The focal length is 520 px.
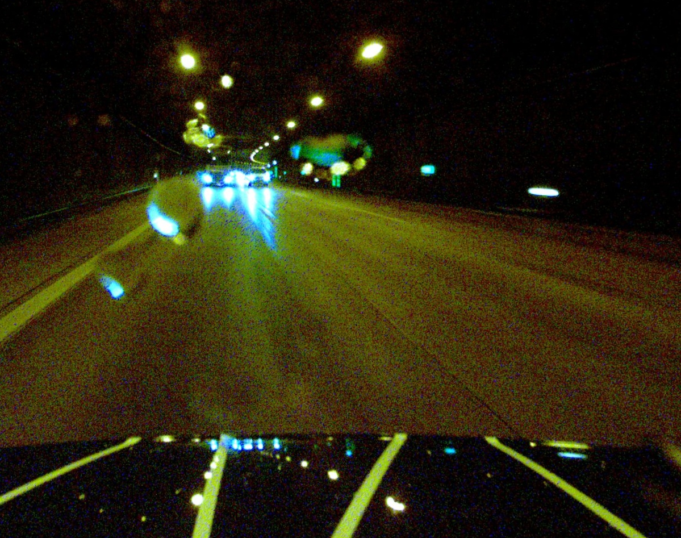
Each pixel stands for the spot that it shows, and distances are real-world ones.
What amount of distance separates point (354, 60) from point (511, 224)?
341 inches

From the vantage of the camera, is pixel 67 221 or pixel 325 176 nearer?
pixel 67 221

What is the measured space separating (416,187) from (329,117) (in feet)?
38.1

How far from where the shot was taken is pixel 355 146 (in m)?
40.2

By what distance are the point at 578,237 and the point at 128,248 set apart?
9.78 m

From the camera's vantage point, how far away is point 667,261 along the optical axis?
9.88 metres

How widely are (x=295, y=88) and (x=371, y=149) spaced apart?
11.6 meters

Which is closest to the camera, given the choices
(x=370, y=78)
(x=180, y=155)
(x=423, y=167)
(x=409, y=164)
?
(x=370, y=78)

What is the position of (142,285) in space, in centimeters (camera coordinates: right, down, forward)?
(-287, 28, 725)

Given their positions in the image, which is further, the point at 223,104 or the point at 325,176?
the point at 325,176

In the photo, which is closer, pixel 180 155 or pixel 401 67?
pixel 401 67

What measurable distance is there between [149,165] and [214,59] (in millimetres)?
21446

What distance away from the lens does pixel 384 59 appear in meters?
19.9

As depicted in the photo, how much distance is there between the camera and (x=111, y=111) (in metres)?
22.9

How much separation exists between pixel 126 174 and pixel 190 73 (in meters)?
10.9

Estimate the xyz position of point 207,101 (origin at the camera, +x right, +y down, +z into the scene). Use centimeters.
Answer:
(-768, -964, 2846)

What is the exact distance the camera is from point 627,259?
10008 millimetres

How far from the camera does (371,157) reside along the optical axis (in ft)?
119

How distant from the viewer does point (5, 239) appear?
1085 cm

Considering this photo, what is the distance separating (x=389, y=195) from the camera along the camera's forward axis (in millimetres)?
29954

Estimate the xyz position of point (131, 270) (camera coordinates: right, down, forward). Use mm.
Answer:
(-3463, 89, 8237)

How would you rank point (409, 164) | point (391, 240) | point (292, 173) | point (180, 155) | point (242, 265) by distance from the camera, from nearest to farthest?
1. point (242, 265)
2. point (391, 240)
3. point (409, 164)
4. point (180, 155)
5. point (292, 173)

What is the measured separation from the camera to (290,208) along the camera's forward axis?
2090cm
